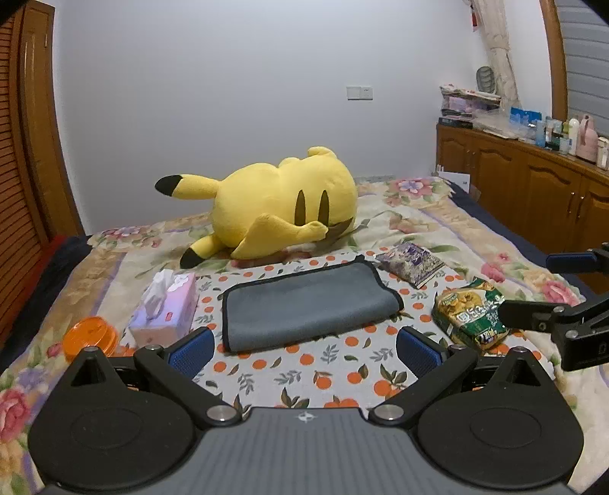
### Given pixel column 150, row 64 and pixel column 418, row 363, return the one closer to the camera.
Looks like pixel column 418, row 363.

### Given pixel column 82, row 379 and pixel column 155, row 52, return the one closer to the camera.
Looks like pixel column 82, row 379.

### What's the spatial distance between pixel column 137, row 158 and pixel column 418, row 363?
That's roughly 186.4cm.

### Guess how far pixel column 137, row 158 is from the lens.
The depth is 144.5cm.

### Camera-to-pixel column 185, row 72 range?
126.3cm, roughly.

### If I drew a straight line from pixel column 224, row 96 to pixel column 82, row 379, how long would it be?
Roughly 172.5cm.

